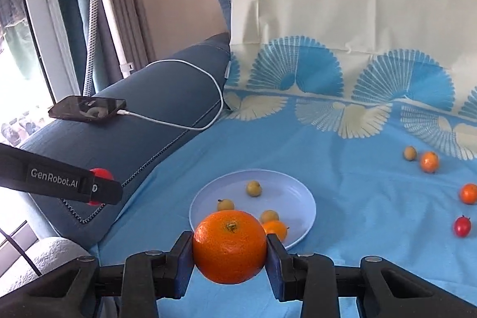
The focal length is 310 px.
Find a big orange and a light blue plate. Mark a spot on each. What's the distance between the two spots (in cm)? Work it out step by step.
Big orange: pixel (230, 240), depth: about 11.8 cm
Light blue plate: pixel (285, 195), depth: about 50.8 cm
Difference in the image plane: about 9.3 cm
Depth difference = 50.8 - 11.8 = 39.0 cm
Distance = sqrt(difference in the image plane^2 + depth difference^2) = sqrt(9.3^2 + 39.0^2) = 40.1 cm
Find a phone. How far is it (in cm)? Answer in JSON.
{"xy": [90, 109], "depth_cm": 52.0}
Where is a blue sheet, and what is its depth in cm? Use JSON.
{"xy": [376, 204], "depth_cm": 46.4}
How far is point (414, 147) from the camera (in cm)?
53.3
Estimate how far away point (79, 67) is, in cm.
102.6
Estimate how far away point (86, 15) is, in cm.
86.9
